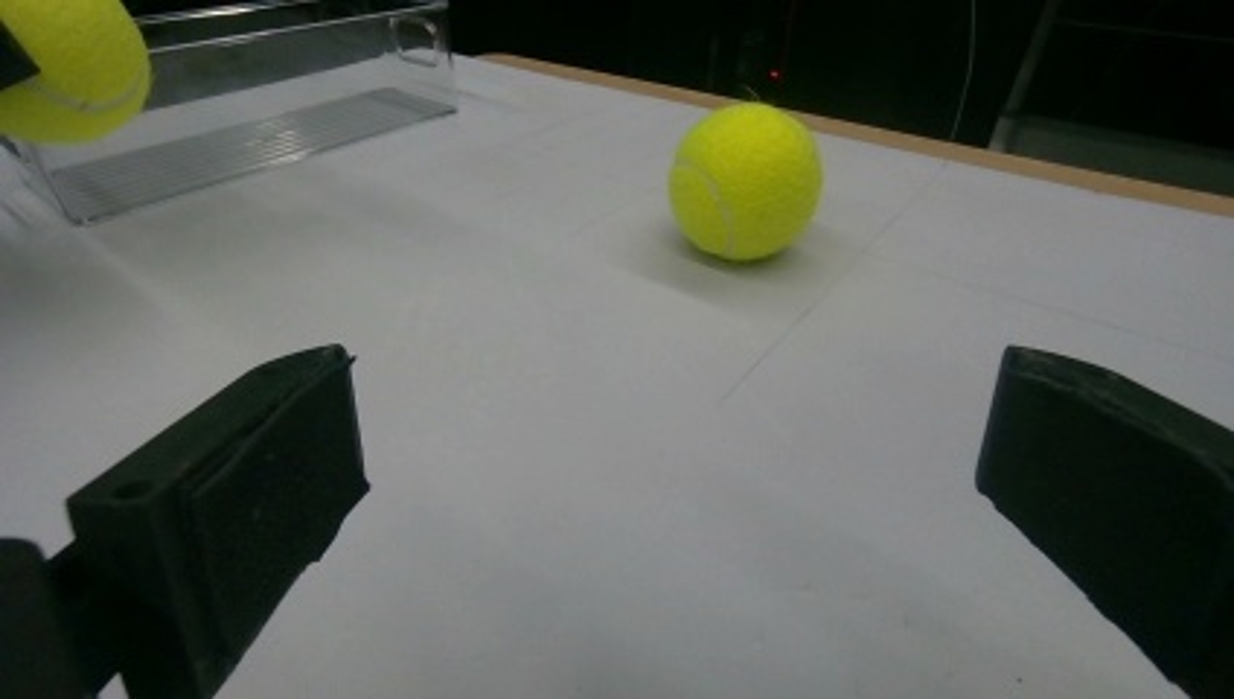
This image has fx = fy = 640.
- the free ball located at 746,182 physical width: 6.2 cm
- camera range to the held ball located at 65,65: 20.9 cm
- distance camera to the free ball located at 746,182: 24.8 cm
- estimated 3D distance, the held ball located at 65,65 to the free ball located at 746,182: 23.9 cm
